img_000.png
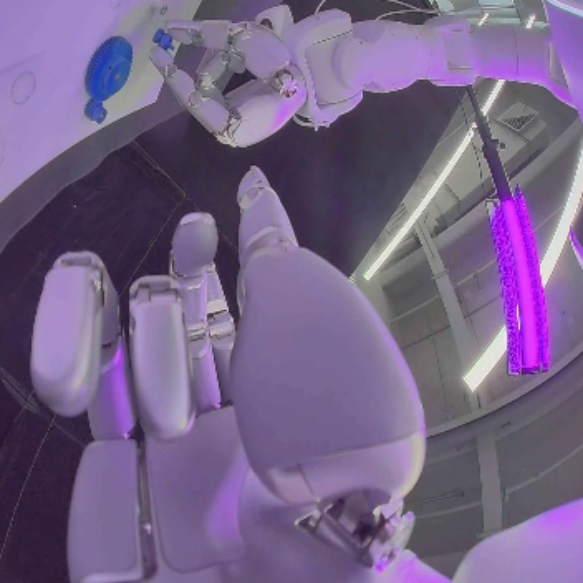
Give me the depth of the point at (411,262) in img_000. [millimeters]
2742 mm
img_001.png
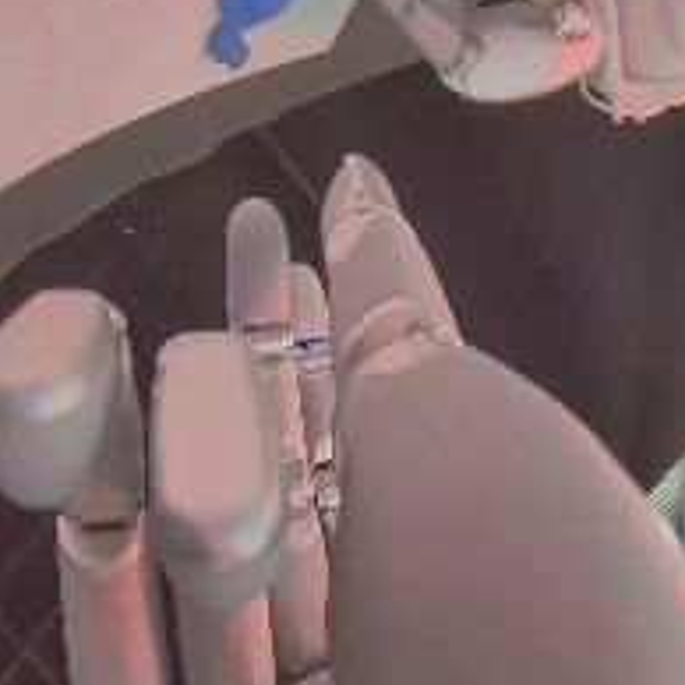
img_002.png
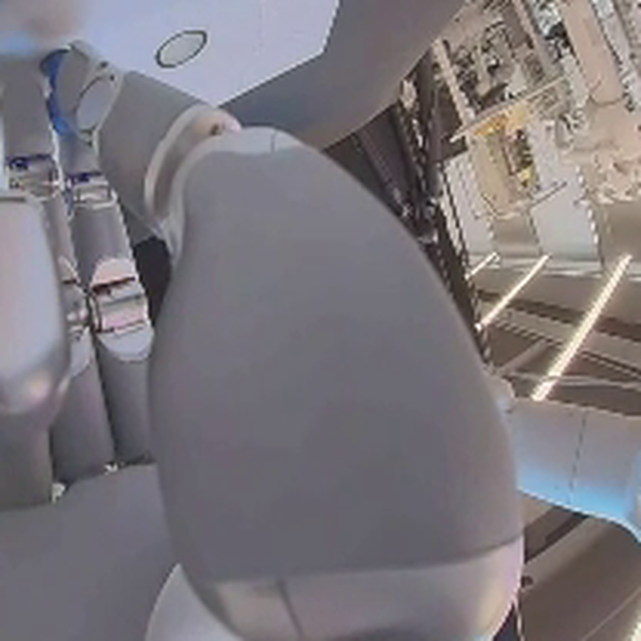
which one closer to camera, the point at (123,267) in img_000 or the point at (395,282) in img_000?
The point at (123,267) in img_000
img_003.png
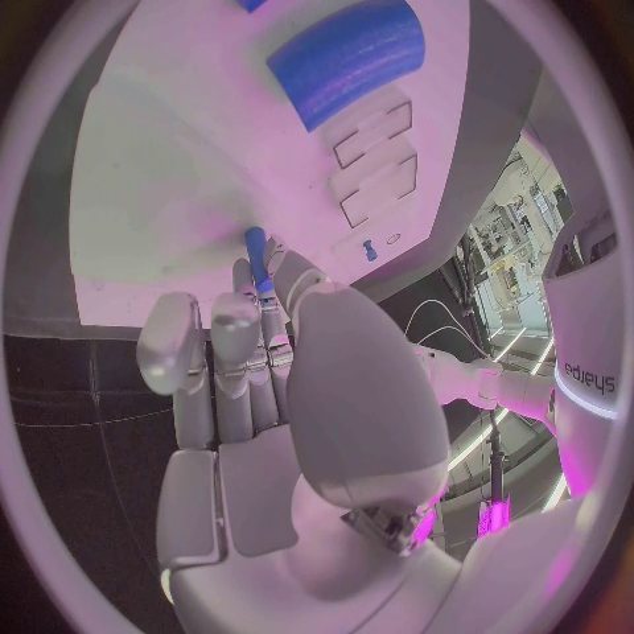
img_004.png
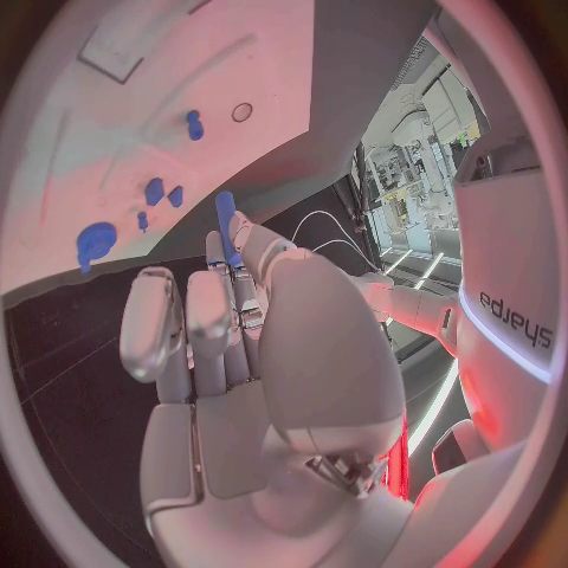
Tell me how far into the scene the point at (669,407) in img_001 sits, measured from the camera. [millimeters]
1021 mm
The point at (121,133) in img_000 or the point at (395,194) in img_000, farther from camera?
The point at (395,194) in img_000
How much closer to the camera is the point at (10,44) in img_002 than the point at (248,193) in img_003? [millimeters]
26 mm
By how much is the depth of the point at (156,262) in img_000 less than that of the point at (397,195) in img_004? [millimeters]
1479 mm
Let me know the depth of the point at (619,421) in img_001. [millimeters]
1045 mm
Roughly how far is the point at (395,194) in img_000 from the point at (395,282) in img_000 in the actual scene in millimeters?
2079 mm
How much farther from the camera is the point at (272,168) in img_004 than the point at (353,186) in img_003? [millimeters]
169 mm
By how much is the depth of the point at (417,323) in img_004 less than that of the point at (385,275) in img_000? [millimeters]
2648 mm
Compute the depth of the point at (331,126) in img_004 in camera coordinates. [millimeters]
218 mm
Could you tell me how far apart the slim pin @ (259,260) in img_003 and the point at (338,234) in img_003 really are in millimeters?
103 mm
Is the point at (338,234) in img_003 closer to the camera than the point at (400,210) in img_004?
Yes
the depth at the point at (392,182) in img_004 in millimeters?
2799 mm
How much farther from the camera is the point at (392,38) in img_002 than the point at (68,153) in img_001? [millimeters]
57 mm
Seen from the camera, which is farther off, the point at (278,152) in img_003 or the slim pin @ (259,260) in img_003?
The slim pin @ (259,260) in img_003
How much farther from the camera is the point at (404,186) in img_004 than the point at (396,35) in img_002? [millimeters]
1860 mm
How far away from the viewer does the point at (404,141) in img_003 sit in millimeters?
91 mm
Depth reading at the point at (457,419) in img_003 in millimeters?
877 mm
